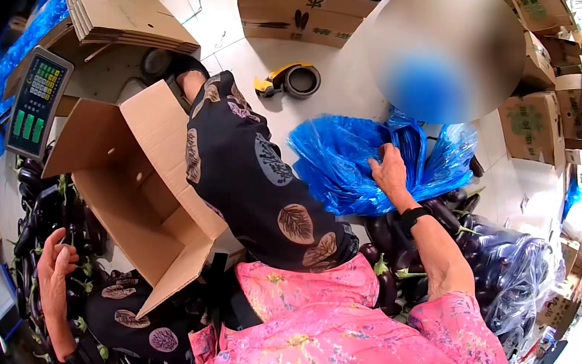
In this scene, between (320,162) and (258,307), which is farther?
(320,162)

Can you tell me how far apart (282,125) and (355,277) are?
0.435 meters

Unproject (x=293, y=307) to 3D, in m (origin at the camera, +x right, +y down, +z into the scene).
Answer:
(0.001, 0.182, 0.299)

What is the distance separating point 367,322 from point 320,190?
1.474ft

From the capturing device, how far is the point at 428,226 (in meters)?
0.340

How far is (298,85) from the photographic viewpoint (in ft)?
1.873

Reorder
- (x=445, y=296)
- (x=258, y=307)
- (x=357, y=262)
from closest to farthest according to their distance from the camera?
(x=445, y=296) → (x=258, y=307) → (x=357, y=262)

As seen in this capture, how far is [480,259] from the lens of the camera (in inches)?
21.46

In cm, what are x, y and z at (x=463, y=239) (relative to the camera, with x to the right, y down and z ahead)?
(59.4, 19.5, 60.8)

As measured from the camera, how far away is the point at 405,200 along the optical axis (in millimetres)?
404

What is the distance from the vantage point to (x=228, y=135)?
0.687 ft

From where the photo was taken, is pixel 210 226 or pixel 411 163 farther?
pixel 411 163

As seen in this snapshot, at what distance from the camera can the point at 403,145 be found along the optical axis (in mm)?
571

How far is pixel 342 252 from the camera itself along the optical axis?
0.358m

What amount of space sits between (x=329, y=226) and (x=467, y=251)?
0.676m

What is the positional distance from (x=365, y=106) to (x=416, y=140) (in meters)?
0.180

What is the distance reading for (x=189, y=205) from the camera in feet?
1.090

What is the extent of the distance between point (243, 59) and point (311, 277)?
58.5 centimetres

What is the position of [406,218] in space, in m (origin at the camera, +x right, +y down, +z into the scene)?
(0.225, 0.070, 0.404)

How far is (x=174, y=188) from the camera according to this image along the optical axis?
327 mm

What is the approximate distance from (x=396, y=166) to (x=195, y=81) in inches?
20.47

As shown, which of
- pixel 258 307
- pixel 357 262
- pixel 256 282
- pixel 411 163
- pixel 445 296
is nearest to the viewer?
pixel 445 296

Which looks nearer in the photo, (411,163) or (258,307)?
(258,307)
